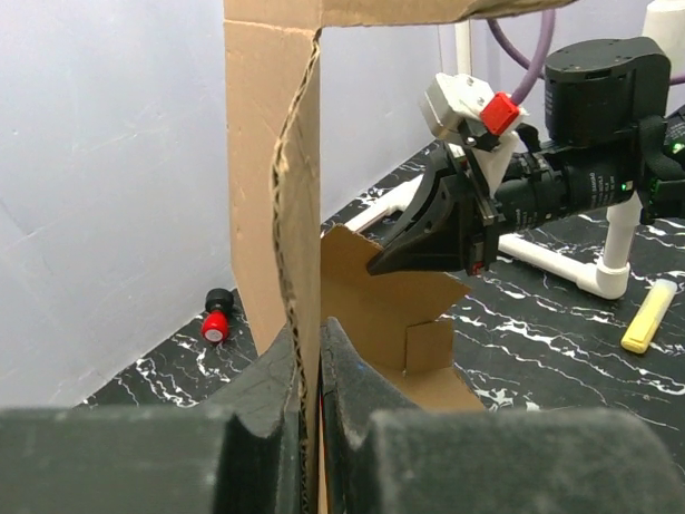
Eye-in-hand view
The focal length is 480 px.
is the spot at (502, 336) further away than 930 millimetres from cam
Nope.
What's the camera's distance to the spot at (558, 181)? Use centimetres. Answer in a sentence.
The spot at (558, 181) is at a depth of 35.3 centimetres.
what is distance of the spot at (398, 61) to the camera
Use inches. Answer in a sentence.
The estimated depth of the spot at (398, 61) from the camera is 35.2 inches.
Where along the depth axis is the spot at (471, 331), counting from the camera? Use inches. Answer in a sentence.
The distance between the lens and the spot at (471, 331) is 23.4 inches.
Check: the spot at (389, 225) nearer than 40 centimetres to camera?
Nope.
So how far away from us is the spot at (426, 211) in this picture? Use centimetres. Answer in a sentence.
Looking through the camera, the spot at (426, 211) is about 38.1 centimetres away.
